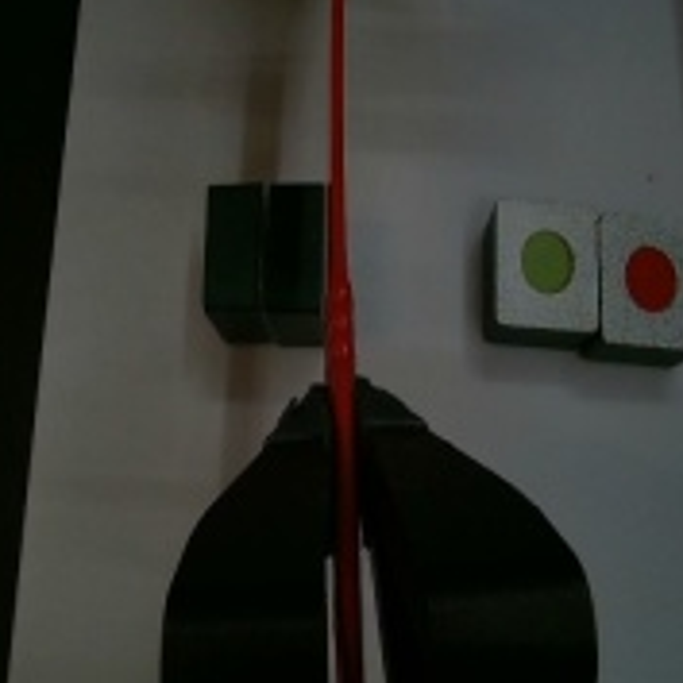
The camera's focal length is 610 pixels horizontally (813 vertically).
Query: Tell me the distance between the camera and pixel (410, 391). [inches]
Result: Pixel (410, 391) sits about 8.2 in away.
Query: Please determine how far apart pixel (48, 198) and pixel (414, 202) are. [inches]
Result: Looks like 5.5 in.
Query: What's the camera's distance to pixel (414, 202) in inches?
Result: Somewhere near 8.7 in.
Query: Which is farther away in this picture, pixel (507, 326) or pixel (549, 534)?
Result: Farther: pixel (507, 326)
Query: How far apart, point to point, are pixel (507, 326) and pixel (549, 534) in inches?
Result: About 4.8 in, straight-line.
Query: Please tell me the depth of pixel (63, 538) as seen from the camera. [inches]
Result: Looks like 8.0 in.
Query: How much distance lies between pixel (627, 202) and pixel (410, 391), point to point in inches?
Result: It's about 3.7 in.
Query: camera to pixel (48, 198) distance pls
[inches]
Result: About 8.9 in from the camera.
